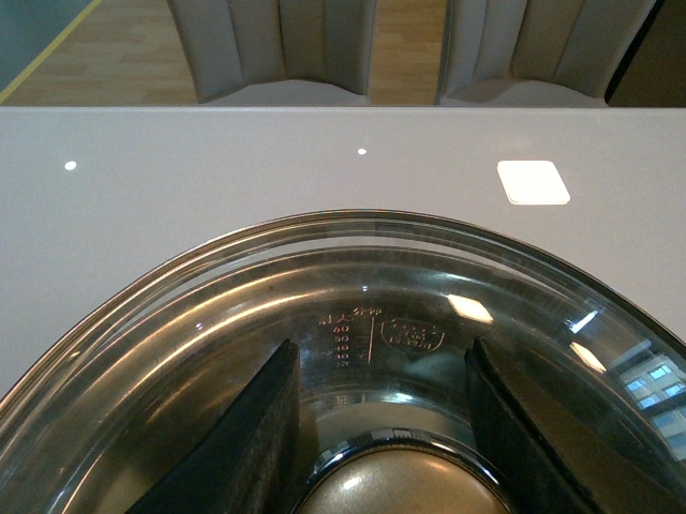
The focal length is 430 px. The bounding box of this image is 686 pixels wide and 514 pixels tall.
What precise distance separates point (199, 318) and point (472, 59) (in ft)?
3.548

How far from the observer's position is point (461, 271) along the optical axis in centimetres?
17.6

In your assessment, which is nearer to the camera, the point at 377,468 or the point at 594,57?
the point at 377,468

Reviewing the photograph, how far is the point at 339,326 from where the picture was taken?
0.572 ft

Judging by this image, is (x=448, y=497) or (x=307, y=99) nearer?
(x=448, y=497)

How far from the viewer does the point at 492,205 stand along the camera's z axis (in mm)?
410

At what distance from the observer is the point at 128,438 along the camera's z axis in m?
0.149

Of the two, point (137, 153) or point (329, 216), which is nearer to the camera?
point (329, 216)

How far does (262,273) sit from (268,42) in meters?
1.090

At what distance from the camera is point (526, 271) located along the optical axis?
17.2 centimetres

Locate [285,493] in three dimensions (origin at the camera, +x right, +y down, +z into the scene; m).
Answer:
(-0.010, 0.041, 0.076)

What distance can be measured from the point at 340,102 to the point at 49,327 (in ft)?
2.969

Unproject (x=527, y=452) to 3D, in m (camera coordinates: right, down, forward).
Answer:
(0.031, 0.032, 0.071)

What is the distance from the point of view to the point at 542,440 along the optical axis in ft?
0.220

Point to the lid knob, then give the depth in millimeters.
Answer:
(391, 487), 73 millimeters

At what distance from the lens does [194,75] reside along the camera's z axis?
105.6 centimetres

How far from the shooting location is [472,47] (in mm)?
1017

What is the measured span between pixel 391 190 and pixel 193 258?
0.928ft
